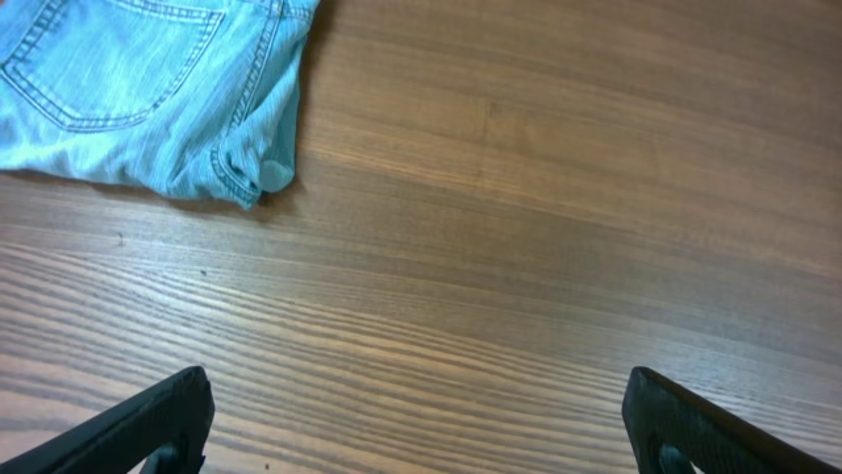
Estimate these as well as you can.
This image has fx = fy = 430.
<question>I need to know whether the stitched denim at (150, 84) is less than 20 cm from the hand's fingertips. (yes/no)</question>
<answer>No.</answer>
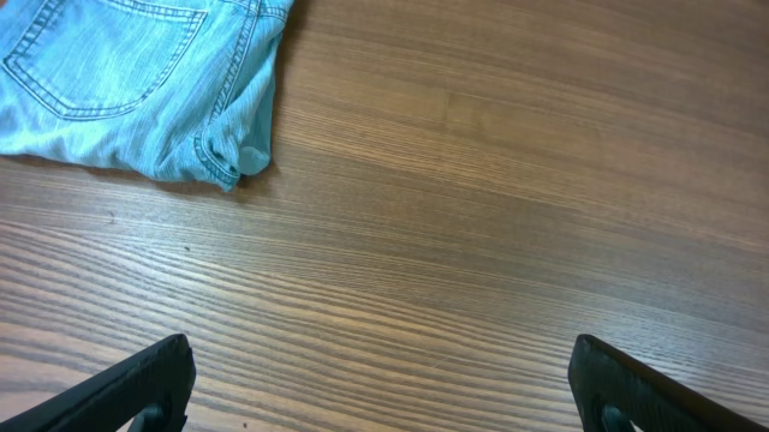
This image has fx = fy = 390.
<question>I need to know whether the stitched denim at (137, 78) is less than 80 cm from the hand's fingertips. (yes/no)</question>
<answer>Yes.</answer>
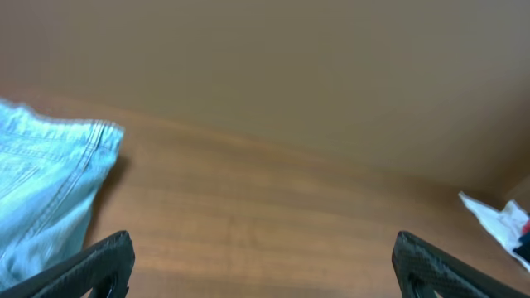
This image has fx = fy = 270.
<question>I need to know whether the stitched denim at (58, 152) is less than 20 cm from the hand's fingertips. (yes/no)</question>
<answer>No.</answer>
